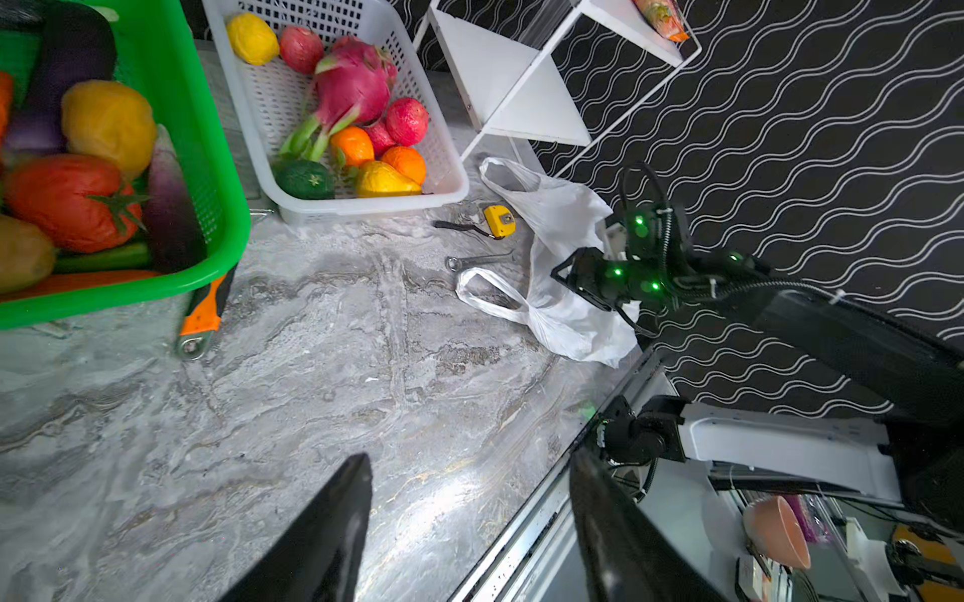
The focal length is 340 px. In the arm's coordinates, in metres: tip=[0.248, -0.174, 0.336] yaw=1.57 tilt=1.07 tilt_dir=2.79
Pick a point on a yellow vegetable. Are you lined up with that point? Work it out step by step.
Yellow vegetable: at (107, 122)
Where the gripper would land, going straight down: (293, 480)
Error right in the image: about -0.219 m
Error up in the image: about 0.259 m
Image right, in the arm's axes = (cos(yaw), sin(yaw)) = (cos(1.57), sin(1.57)) = (0.001, 1.000)
Image up, in the arm's axes = (-sin(yaw), cos(yaw)) = (-1.000, 0.001)
Move = error right * image right + error up * image up = -0.219 * (0.001, 1.000) + 0.259 * (-1.000, 0.001) = (-0.259, -0.219) m
Goal = tip + move = (0.248, -0.174) + (-0.259, -0.219) = (-0.011, -0.393) m
Length of the move = sqrt((-0.259)^2 + (-0.219)^2) = 0.339 m
Lined up (within 0.02 m)? 0.339 >= 0.02, so no
